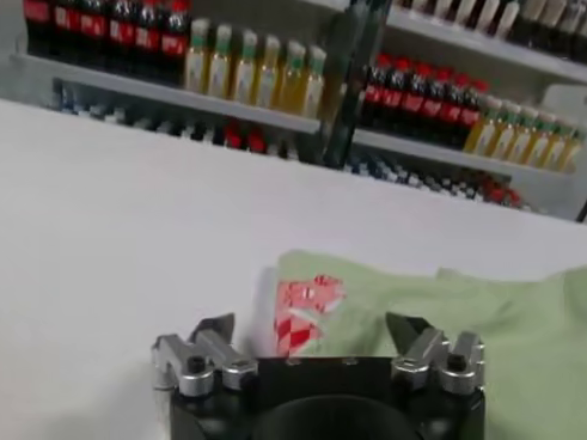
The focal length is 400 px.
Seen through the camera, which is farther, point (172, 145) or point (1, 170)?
point (172, 145)

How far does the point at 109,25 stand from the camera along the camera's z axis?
3.597ft

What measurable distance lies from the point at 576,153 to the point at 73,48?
169.6 centimetres

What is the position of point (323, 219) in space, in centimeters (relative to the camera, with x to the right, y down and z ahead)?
(3.2, -0.1, 42.9)

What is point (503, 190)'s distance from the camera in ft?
4.96

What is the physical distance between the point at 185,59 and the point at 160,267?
103.6 cm

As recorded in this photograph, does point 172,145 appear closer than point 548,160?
Yes

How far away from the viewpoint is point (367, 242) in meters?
0.40

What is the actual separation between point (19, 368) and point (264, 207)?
0.27 metres

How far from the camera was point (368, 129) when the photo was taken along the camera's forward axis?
129.3 cm

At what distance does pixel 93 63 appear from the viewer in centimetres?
112.9

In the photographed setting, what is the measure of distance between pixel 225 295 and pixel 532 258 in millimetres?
387

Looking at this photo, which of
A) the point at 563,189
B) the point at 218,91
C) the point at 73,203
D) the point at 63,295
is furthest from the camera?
the point at 563,189

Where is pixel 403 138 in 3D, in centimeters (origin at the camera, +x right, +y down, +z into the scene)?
(36.7, -27.3, 132.4)

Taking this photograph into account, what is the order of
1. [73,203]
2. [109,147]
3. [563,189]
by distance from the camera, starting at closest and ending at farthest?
[73,203] → [109,147] → [563,189]

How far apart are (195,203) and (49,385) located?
222 millimetres

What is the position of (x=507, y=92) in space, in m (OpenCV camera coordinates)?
(0.900, -0.535, 1.665)

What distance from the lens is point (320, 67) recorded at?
48.23 inches

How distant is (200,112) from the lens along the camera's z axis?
1442mm

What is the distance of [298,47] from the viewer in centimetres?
121.0

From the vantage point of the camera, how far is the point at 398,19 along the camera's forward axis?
3.807 feet

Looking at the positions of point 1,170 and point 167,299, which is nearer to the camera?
point 167,299

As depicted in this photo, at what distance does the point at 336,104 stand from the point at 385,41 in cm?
46.3
